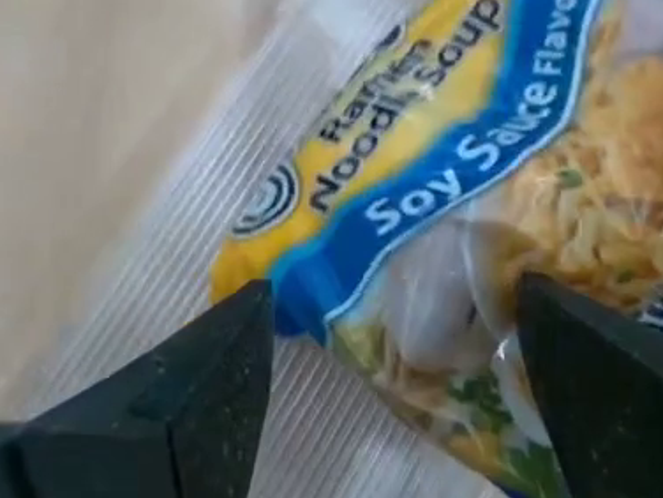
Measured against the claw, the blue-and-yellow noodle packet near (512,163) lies right.
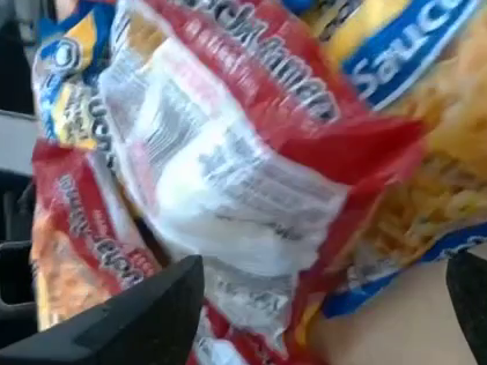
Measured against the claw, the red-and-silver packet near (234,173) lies left.
